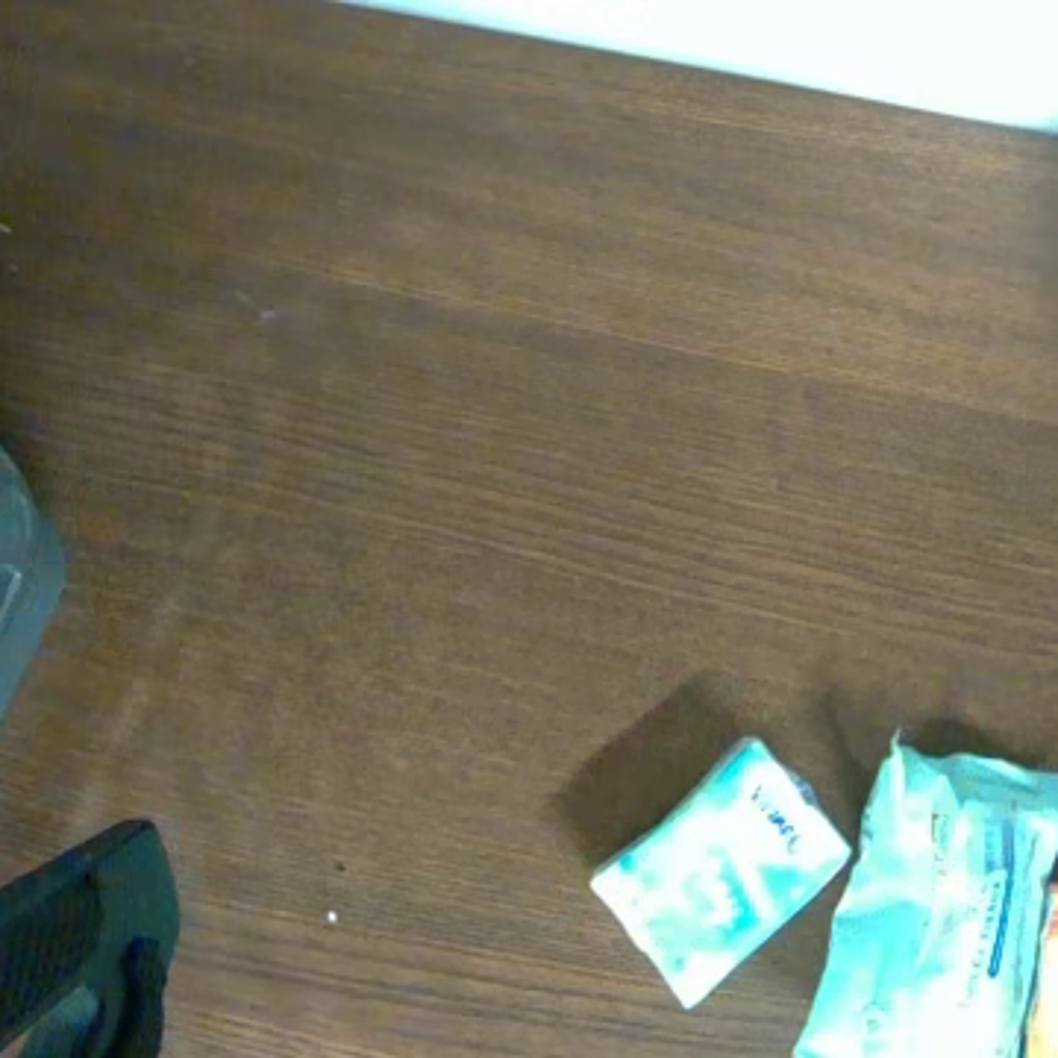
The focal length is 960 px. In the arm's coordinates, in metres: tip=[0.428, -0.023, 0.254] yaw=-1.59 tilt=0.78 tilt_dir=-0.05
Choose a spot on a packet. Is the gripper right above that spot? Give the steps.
Packet: pixel (718, 877)
Where the gripper would land: (627, 859)
Offset right in the picture ≈ 0.030 m
Offset up in the picture ≈ -0.005 m
Picture right, in the arm's axes = (cos(yaw), sin(yaw)) = (cos(-1.59), sin(-1.59)) = (-0.019, -1.000)
Picture up, in the arm's axes = (-sin(yaw), cos(yaw)) = (1.000, -0.019)
Move = offset right × picture right + offset up × picture up = 0.030 × (-0.019, -1.000) + (-0.005) × (1.000, -0.019) = (-0.006, -0.030) m
Target = tip + move = (0.428, -0.023) + (-0.006, -0.030) = (0.422, -0.053) m
Distance to move = √((-0.006)² + (-0.030)²) = 0.031 m
Lined up (within 0.02 m)? 0.031 ≥ 0.02, so no
